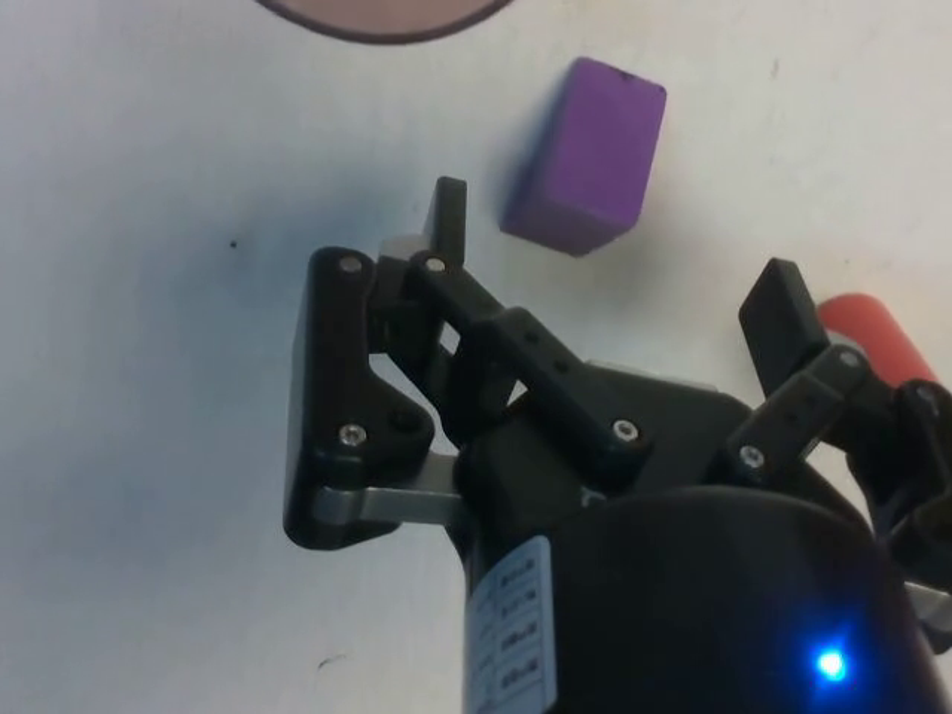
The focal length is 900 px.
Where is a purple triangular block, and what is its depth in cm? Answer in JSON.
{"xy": [585, 153], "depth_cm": 24.5}
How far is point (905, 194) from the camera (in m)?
0.284
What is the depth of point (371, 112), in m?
0.260
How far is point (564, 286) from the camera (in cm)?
29.9
